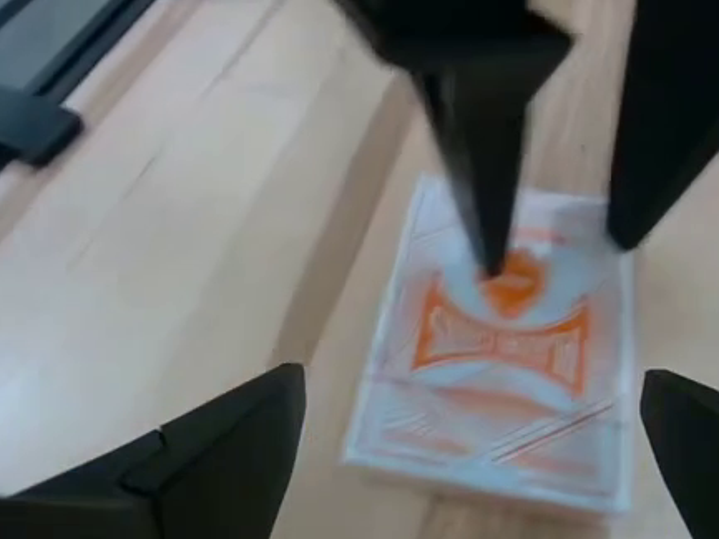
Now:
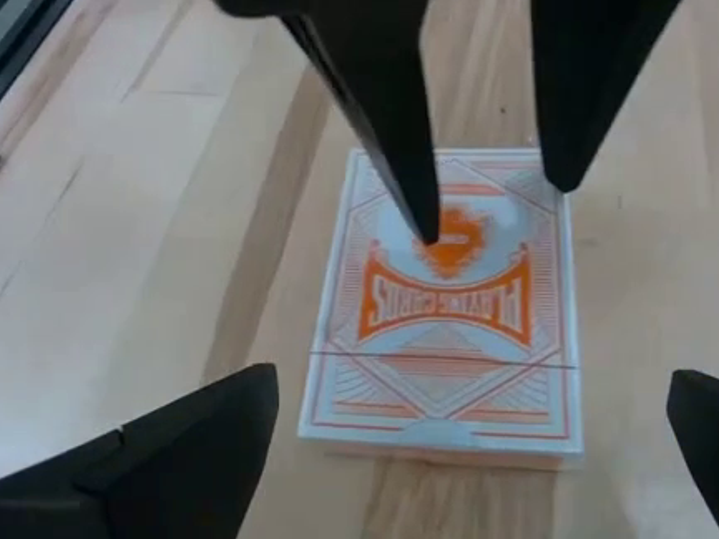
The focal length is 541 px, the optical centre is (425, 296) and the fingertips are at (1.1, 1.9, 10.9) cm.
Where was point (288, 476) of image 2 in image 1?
[337, 499]
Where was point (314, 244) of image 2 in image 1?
[380, 265]
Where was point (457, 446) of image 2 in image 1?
[502, 490]
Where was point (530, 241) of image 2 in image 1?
[591, 293]
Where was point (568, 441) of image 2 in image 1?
[611, 499]
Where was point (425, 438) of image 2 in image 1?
[472, 478]
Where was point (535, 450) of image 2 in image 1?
[577, 503]
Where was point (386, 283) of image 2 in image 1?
[445, 315]
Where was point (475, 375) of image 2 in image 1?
[526, 421]
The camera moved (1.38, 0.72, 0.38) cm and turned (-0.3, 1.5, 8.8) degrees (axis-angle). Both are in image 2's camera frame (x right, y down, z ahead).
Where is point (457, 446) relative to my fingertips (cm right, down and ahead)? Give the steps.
Match in image 1: (502, 490)
Lens distortion: small
Corrected for the turn = (502, 490) rotated by (0.3, -1.5, -8.8) degrees = (516, 473)
Disparity in x = 516 - 457 = 59 px
Pixels from centre = 516 - 425 = 91 px
Depth = (focal length · move right - pixels from centre · move ahead) / disparity = (541 · 1.38 - 91 · 0.38) / 59 = (746.58 - 34.58) / 59 = 712 / 59 = 12.1 cm
Right of the camera = (x - centre x) · depth / focal length = (457 - 425) · 12.1 / 541 = 0.7 cm
Down from the camera = (y - centre y) · depth / focal length = (446 - 296) · 12.1 / 541 = 3.4 cm
From the fingertips = (right, down, depth) - fingertips = (0.7, 3.4, 12.1) - (1.1, 1.9, 10.9) = (-0.4, 1.5, 1.2) cm
Between the fingers? no
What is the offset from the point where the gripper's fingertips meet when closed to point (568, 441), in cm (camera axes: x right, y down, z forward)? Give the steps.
Match in image 1: (611, 499)
Lens distortion: small
Corrected for the turn = (611, 499) rotated by (0.3, -1.5, -8.8) degrees = (623, 465)
Disparity in x = 623 - 568 = 55 px
Pixels from centre = 623 - 425 = 198 px
Depth = (focal length · move right - pixels from centre · move ahead) / disparity = (541 · 1.38 - 198 · 0.38) / 55 = (746.58 - 75.24) / 55 = 671.34 / 55 = 12.2 cm
Right of the camera = (x - centre x) · depth / focal length = (568 - 425) · 12.2 / 541 = 3.2 cm
Down from the camera = (y - centre y) · depth / focal length = (441 - 296) · 12.2 / 541 = 3.3 cm
From the fingertips = (right, down, depth) - fingertips = (3.2, 3.3, 12.2) - (1.1, 1.9, 10.9) = (2.1, 1.4, 1.3) cm
Between the fingers? no
